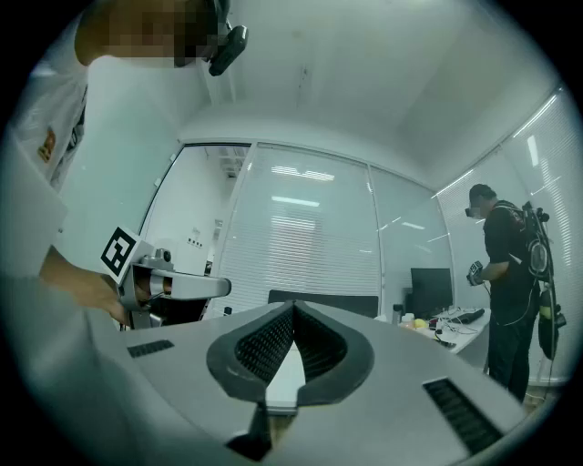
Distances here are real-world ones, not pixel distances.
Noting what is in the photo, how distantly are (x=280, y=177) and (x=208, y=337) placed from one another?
1299mm

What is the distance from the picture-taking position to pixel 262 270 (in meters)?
0.923

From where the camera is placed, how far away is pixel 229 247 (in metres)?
0.948

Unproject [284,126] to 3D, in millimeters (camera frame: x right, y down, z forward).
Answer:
(-100, -1321, 1444)

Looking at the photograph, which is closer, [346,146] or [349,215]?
[349,215]

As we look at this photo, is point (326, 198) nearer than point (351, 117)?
Yes

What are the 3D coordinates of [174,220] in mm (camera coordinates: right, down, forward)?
(-1649, -182, 1563)

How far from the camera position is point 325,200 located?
1.179 m

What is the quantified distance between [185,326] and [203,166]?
8.914ft

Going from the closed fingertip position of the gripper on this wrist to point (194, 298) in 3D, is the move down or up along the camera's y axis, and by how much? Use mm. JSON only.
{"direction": "down", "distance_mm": 28}

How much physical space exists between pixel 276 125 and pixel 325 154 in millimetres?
738

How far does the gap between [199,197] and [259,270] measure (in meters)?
1.998

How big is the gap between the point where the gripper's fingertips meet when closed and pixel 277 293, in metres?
0.831

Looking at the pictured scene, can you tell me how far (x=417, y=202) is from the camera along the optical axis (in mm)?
1378

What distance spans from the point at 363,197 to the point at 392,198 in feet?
1.354

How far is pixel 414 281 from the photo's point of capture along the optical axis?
2.809ft

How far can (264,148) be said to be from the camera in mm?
1330

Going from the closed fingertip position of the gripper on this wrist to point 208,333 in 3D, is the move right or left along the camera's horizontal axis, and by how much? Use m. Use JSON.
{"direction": "left", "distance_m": 0.034}

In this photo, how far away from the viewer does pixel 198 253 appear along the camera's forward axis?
2300 millimetres

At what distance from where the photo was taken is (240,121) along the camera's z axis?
1.411m

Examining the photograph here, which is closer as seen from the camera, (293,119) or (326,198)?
(326,198)

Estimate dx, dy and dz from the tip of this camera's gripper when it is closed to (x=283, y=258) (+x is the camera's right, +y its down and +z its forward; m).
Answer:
(-0.058, 0.121, 0.863)

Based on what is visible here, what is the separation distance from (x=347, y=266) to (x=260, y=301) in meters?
0.683

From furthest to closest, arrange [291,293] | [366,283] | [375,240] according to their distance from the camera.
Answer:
[375,240] > [366,283] > [291,293]

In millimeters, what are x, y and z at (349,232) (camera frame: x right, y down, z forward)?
(474, -10, 1102)

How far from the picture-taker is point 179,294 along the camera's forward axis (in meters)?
0.132

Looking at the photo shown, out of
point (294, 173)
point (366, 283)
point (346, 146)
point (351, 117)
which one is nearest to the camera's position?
point (366, 283)
